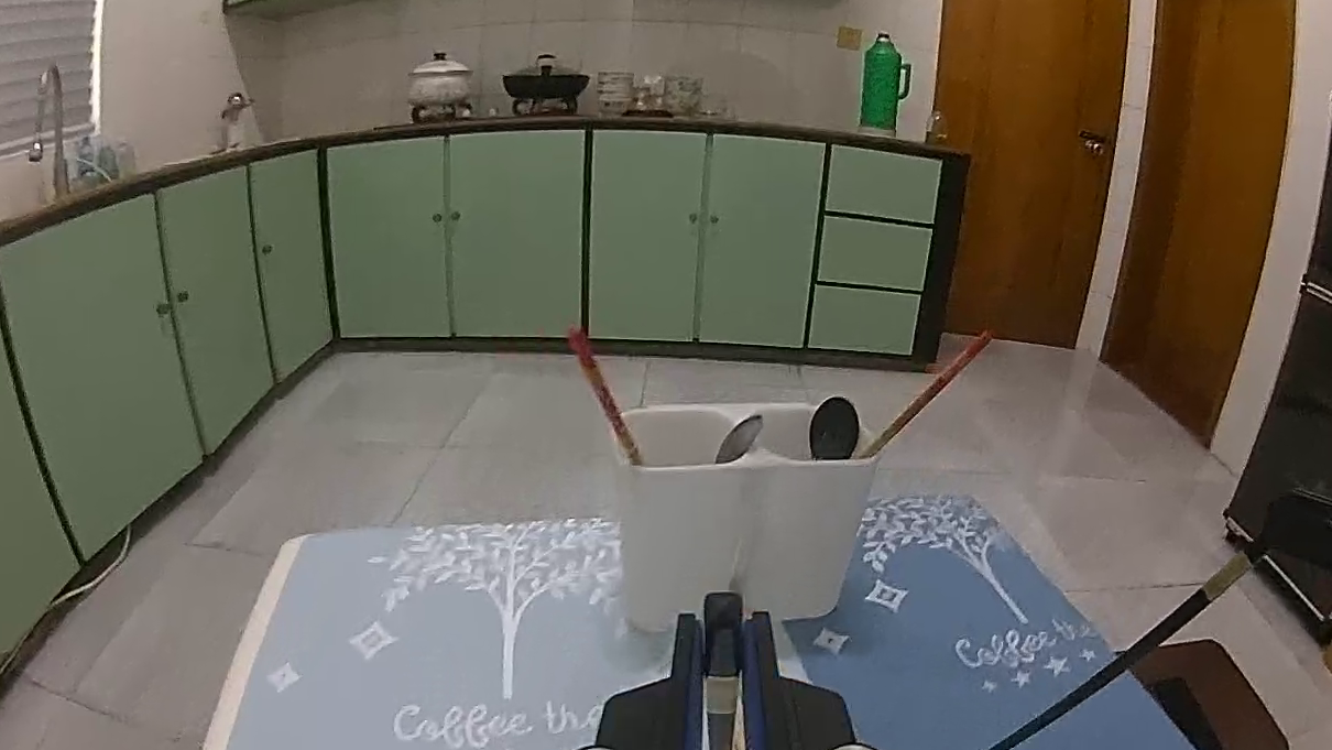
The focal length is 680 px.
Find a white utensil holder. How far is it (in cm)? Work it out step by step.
Location: (765, 526)
Edge pixels: (620, 520), (864, 506)
Size in the image = √((864 - 620)² + (520 - 506)²) = 244 px
Real size ≈ 14.2 cm
Depth = focal length × real size / size in the image = 680 × 14.2 / 244 = 39.6 cm
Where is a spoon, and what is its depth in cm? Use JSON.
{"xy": [832, 432], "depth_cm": 42.0}
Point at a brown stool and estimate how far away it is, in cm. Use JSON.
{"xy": [1193, 681], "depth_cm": 72.0}
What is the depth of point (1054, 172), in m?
2.427
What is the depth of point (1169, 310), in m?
2.315
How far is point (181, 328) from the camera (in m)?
1.221
